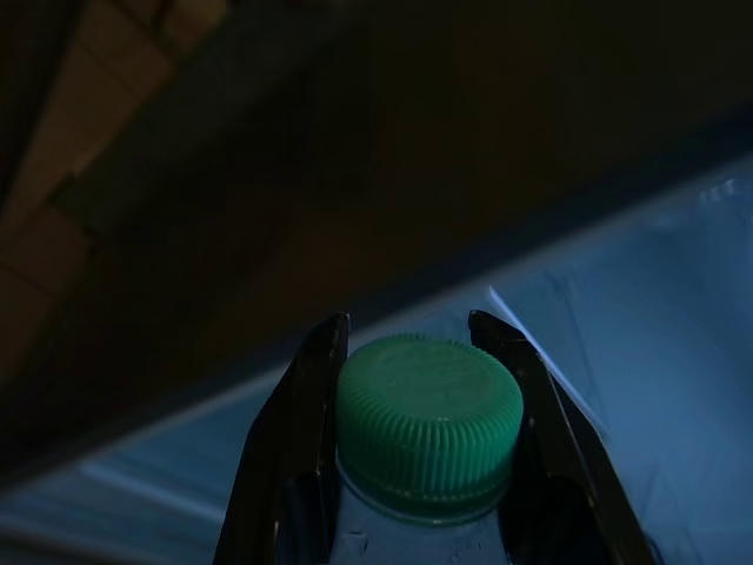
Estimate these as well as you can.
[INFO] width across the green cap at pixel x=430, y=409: 0.025 m
